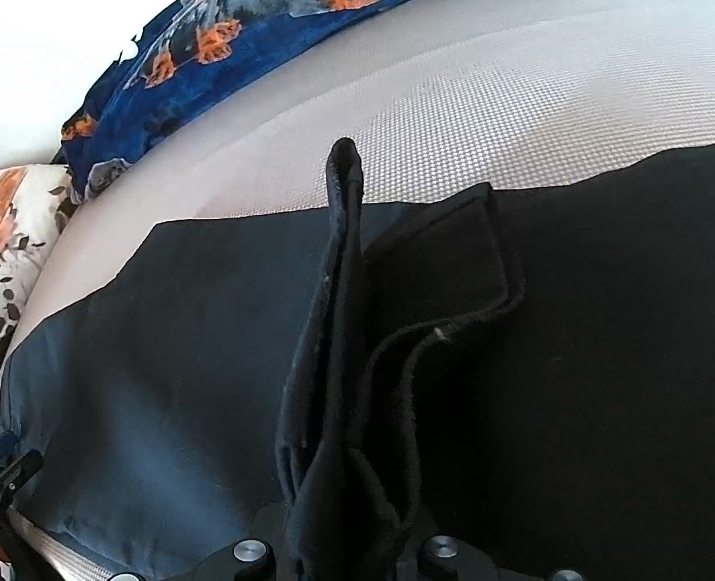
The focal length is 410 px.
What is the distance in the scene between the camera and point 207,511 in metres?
0.139

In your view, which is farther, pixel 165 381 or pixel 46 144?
pixel 46 144

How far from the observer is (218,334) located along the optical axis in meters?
0.189

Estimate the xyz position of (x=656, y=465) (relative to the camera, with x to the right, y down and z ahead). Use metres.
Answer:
(0.086, 0.044, 0.085)

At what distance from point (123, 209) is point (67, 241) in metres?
0.241

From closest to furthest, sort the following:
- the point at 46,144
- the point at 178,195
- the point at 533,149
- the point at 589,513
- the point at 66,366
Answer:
the point at 589,513, the point at 533,149, the point at 66,366, the point at 178,195, the point at 46,144

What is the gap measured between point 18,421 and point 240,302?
0.301m

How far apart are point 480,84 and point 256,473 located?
0.820 ft

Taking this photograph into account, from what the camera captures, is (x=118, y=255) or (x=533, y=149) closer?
(x=533, y=149)

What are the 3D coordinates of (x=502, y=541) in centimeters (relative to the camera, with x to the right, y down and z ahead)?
(4.2, 6.7, 9.3)

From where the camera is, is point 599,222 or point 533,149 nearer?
point 599,222

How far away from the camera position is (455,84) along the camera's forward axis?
242 mm

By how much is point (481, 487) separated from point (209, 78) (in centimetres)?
53.8

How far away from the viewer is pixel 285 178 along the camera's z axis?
0.891ft

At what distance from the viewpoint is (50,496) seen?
202mm

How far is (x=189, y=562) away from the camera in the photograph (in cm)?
13.1

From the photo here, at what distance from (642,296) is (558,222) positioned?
0.044 meters

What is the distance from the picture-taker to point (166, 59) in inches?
17.81

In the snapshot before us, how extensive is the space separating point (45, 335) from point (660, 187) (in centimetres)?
44.4

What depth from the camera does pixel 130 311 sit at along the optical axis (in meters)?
0.241

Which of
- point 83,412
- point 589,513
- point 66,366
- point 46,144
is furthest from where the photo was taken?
point 46,144

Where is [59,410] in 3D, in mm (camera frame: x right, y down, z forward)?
(-221, 80, 236)

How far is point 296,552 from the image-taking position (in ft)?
0.214
